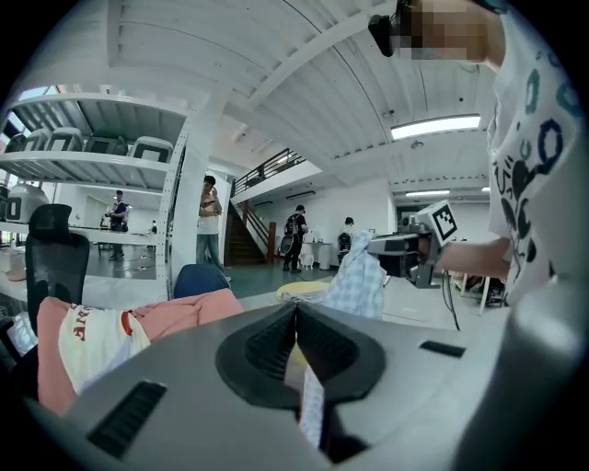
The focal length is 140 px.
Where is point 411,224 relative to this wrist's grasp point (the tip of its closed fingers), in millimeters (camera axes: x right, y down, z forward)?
(231, -75, 120)

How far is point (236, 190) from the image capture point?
695.7 cm

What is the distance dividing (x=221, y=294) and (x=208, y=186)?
1958 mm

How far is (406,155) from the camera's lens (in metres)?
2.147

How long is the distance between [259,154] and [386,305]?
29.379ft

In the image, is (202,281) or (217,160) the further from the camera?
(217,160)

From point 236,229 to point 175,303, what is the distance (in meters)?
4.875

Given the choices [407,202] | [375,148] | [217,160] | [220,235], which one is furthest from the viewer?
[217,160]

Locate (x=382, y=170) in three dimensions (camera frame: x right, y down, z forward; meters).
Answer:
(2.207, -1.596, 2.915)

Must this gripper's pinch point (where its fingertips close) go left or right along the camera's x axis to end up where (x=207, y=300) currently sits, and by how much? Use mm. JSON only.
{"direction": "left", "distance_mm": 297}

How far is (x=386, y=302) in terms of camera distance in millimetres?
2162

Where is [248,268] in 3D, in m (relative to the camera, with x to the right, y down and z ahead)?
(-1.126, 0.848, 3.386)

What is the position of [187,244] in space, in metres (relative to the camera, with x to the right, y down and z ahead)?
(-0.949, 0.084, 1.067)

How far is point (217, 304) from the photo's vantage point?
0.404 m

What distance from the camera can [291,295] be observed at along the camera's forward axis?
73.8cm

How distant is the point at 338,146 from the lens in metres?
2.375

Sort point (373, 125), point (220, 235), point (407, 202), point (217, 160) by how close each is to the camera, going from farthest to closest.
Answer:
point (217, 160) > point (407, 202) > point (220, 235) > point (373, 125)

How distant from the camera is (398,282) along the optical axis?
3260mm

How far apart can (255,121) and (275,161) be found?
10.380ft

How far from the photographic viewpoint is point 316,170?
3117 millimetres

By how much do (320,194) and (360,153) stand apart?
7.100ft

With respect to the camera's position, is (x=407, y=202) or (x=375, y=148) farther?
(x=407, y=202)

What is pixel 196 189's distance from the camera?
1.104 metres

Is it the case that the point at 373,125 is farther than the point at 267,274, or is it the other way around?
the point at 267,274

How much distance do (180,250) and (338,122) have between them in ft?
8.695

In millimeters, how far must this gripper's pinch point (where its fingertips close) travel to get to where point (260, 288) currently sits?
2176

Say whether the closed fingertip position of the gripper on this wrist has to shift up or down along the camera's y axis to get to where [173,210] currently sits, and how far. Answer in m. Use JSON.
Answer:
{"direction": "up", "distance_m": 0.270}
